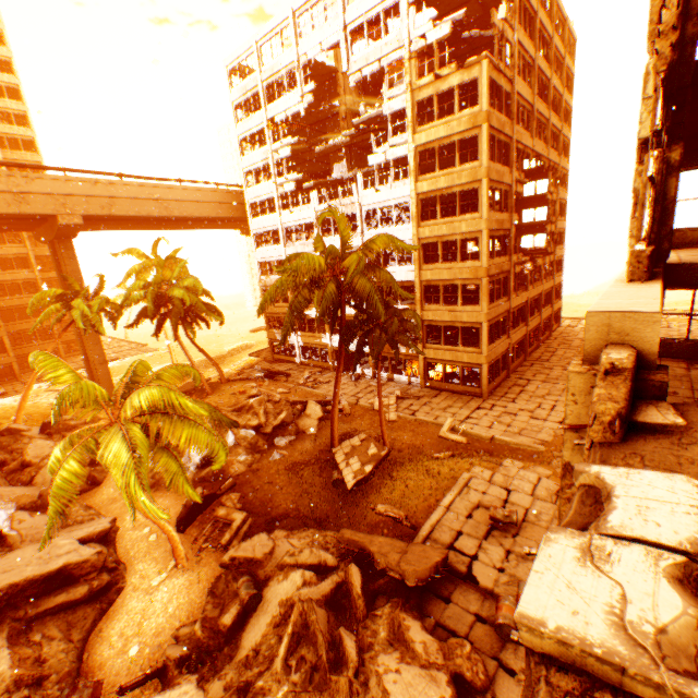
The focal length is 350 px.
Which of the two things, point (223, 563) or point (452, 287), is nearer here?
point (223, 563)

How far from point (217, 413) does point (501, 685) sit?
10.7 metres

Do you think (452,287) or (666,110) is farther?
(452,287)

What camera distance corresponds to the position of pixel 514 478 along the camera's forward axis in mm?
15297

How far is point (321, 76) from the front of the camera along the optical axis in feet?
105

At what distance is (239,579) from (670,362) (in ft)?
48.4

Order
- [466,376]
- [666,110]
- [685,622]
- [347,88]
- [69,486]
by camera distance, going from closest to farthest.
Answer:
[685,622] < [666,110] < [69,486] < [466,376] < [347,88]

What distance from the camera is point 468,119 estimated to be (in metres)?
21.2

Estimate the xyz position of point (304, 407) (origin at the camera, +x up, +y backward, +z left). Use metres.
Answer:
(-4.27, -25.55, 3.23)

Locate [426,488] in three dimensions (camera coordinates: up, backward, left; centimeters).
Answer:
(-615, -1544, -345)

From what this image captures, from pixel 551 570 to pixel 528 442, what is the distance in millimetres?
20663

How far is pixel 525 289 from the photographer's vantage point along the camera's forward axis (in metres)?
31.1

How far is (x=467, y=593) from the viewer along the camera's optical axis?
10.6 metres

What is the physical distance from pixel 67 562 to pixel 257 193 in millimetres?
33057

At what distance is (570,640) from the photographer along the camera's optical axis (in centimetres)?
106

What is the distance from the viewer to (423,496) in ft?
49.1

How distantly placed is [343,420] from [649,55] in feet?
70.5

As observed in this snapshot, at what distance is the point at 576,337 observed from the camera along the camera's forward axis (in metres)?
37.8

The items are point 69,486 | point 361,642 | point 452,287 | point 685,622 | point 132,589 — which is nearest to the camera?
point 685,622

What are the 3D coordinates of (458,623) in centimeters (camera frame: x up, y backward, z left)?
(-761, -968, -304)

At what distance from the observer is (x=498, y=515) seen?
495 inches

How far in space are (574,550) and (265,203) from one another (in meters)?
42.0

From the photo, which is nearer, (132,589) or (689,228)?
(689,228)
